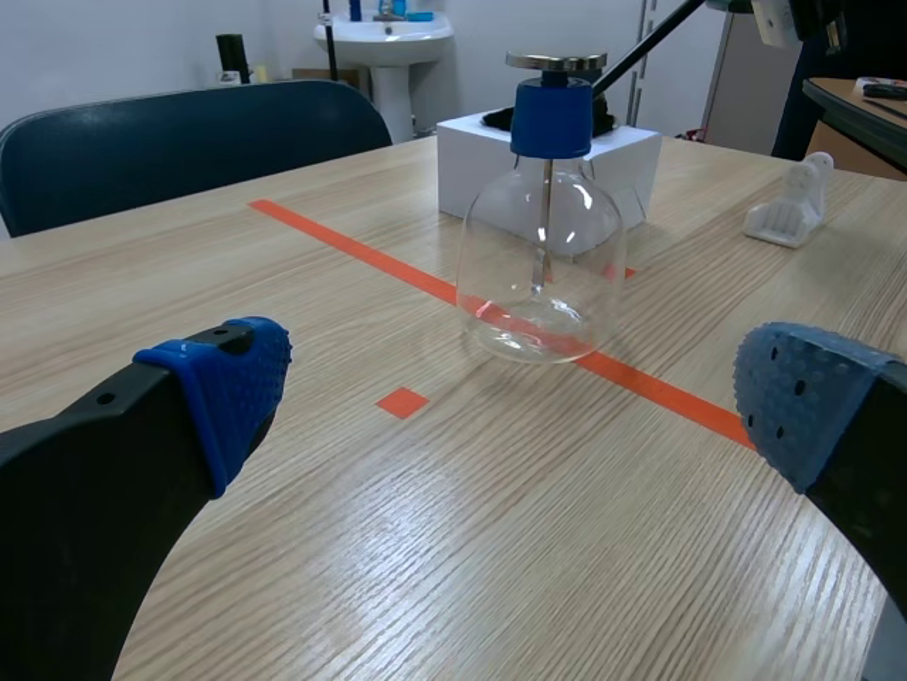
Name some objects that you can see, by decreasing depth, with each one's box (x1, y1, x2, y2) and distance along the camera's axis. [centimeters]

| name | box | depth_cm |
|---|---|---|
| white sink | [315, 13, 454, 143] | 222.9 |
| white plastic holder | [215, 71, 242, 88] | 172.5 |
| dark blue chair | [0, 81, 391, 237] | 51.1 |
| white box | [438, 114, 660, 228] | 46.5 |
| white plastic holder | [744, 152, 833, 248] | 45.7 |
| clear glass bottle | [458, 157, 625, 363] | 27.0 |

